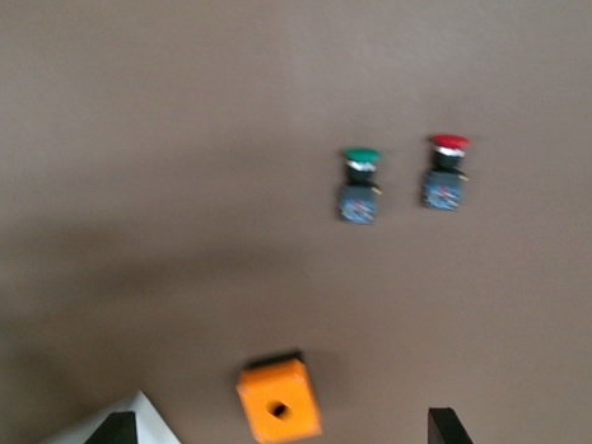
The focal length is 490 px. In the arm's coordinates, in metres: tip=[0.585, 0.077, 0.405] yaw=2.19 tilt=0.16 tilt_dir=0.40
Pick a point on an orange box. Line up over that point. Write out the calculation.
Orange box: pixel (275, 388)
Where the gripper would land: (314, 195)
Error right in the picture ≈ -0.046 m
Error up in the picture ≈ -0.208 m
Picture right, in the arm's axes = (cos(yaw), sin(yaw)) = (cos(2.19), sin(2.19)) = (-0.580, 0.814)
Picture up, in the arm's axes = (-sin(yaw), cos(yaw)) = (-0.814, -0.580)
Move = error right × picture right + error up × picture up = -0.046 × (-0.580, 0.814) + (-0.208) × (-0.814, -0.580) = (0.196, 0.083) m
Target = tip + move = (0.585, 0.077) + (0.196, 0.083) = (0.781, 0.160) m
Distance to move = √(0.196² + 0.083²) = 0.213 m
Lined up to begin with (within 0.02 m)? 0.213 ≥ 0.02, so no
